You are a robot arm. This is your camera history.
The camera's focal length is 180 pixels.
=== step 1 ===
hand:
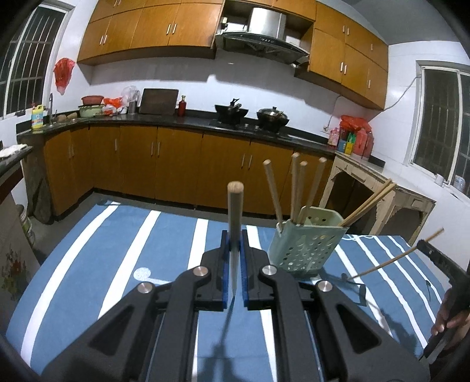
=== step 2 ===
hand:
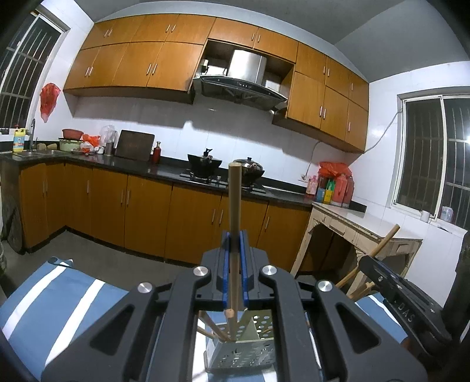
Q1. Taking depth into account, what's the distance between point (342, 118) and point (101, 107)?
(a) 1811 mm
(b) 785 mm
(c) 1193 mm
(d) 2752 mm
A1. (d) 2752 mm

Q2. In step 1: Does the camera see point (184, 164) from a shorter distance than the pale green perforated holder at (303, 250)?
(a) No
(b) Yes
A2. (a) No

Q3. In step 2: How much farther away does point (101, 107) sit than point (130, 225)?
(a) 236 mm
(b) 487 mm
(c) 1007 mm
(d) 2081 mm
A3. (a) 236 mm

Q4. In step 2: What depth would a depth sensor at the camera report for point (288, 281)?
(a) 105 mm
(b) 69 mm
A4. (b) 69 mm

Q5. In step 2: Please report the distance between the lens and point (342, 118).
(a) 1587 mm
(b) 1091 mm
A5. (a) 1587 mm

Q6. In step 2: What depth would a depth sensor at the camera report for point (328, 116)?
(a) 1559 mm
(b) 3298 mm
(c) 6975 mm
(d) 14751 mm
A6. (a) 1559 mm

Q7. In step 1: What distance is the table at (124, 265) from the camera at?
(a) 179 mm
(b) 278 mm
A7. (b) 278 mm

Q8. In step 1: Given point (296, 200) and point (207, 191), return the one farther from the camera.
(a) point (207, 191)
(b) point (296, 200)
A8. (a) point (207, 191)

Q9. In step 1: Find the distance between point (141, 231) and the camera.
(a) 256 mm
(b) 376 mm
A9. (b) 376 mm

